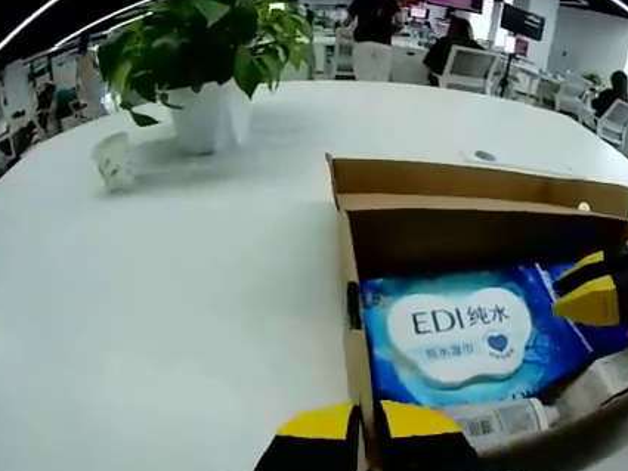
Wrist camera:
Q: Camera distance of the point at 384,182 (metres)? Reply in plain English.
A: Depth: 0.343 m.
Q: What distance separates the point at 229,241 from the camera (metres)? Reply in plain English.
A: I'd estimate 0.327 m.
Q: How far is the point at 503,415 from where the picture was taken (metres)? Reply in plain English.
A: 0.121 m from the camera.
Q: Please estimate how far the point at 229,241 lies from the point at 234,229. Give it in metres. Reply in plain English.
A: Estimated: 0.019 m.
Q: From the point at 384,182, how far is the point at 522,123 (metres)? Reply in plain English.
A: It comes to 0.643 m.
Q: Need depth of the point at 234,229 from the camera. Give it in metres. Reply in plain English.
A: Maybe 0.342 m.
